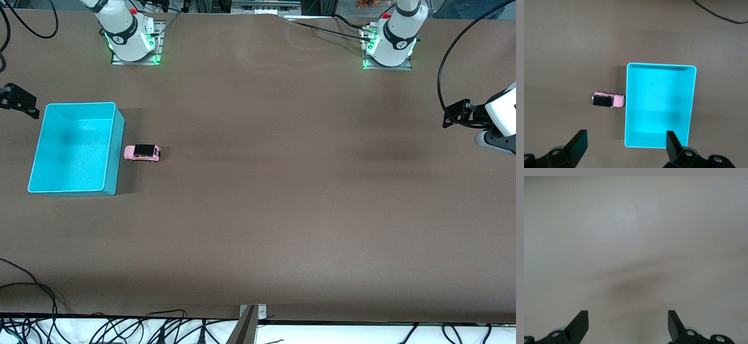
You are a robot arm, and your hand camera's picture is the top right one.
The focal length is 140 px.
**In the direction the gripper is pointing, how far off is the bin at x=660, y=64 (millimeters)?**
286 mm

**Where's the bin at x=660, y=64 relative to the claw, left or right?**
Right

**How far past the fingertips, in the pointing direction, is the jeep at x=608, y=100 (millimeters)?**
367 mm

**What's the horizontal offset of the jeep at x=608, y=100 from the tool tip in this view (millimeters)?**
95 mm left

